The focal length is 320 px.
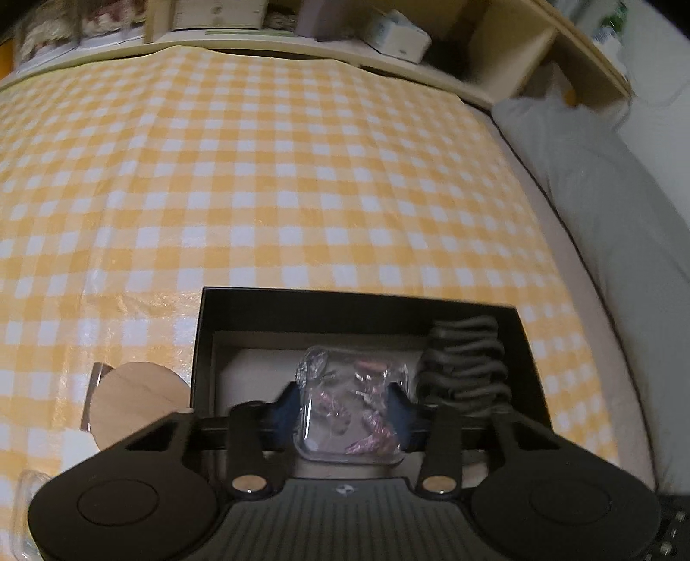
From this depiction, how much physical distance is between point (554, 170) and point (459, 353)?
42.9 centimetres

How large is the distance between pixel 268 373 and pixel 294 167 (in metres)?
0.20

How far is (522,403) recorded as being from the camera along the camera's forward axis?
0.18 meters

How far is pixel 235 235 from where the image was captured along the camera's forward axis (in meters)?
0.24

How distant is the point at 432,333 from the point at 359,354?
4.9cm

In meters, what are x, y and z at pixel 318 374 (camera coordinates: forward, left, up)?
(0.202, 0.016, -0.038)

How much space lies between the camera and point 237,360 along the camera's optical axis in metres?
0.20

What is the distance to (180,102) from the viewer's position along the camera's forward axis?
279 mm

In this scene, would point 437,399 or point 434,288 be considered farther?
point 434,288

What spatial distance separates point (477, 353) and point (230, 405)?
0.16 meters

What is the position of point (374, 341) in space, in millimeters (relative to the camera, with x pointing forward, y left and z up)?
(212, -20, -18)

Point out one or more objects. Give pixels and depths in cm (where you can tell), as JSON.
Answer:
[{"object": "wooden heart", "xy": [133, 396], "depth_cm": 14.4}, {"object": "open black box", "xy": [345, 297], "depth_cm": 17.0}, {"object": "small clear plastic case", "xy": [345, 431]}]

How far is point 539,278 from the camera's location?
0.33 metres

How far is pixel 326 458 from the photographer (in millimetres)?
182

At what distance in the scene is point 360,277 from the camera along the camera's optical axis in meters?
0.25

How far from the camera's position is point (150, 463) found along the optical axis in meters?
0.06

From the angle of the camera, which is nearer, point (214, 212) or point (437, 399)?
point (437, 399)

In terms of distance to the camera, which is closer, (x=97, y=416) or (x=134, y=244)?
(x=97, y=416)
